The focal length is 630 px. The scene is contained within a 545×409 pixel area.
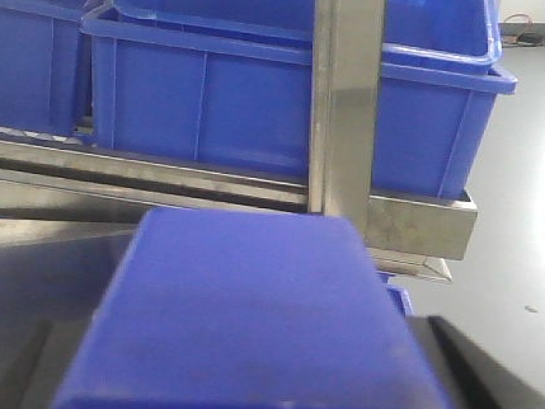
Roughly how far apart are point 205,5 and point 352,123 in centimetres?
40.6

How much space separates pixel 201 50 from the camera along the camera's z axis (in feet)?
2.196

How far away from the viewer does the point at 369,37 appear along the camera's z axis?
59.1cm

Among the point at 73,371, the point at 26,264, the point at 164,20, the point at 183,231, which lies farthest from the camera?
the point at 164,20

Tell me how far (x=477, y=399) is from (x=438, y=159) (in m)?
0.656

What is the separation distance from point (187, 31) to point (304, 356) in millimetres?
641

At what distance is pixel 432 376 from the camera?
2.98 inches

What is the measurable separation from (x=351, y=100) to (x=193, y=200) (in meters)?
0.213

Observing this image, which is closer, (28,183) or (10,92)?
(28,183)

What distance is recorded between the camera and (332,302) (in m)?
0.089

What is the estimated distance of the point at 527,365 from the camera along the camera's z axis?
5.084 ft

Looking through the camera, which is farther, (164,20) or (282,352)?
(164,20)

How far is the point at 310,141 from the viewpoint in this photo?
64.9 centimetres

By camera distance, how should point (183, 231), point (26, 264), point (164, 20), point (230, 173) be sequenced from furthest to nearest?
point (230, 173)
point (164, 20)
point (26, 264)
point (183, 231)

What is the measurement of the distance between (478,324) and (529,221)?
0.659 meters

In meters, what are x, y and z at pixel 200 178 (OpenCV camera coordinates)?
(-0.083, -0.030, 0.716)

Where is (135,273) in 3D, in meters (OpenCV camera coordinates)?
(-0.021, 0.010, 0.094)

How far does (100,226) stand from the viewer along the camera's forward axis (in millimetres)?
676

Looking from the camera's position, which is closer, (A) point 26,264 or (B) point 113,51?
(A) point 26,264

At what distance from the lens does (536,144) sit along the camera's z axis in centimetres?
283.4

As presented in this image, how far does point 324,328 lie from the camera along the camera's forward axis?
0.083 m

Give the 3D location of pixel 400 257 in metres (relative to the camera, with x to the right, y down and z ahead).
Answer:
(0.151, 0.062, 0.755)

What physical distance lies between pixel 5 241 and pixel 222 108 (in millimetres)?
272
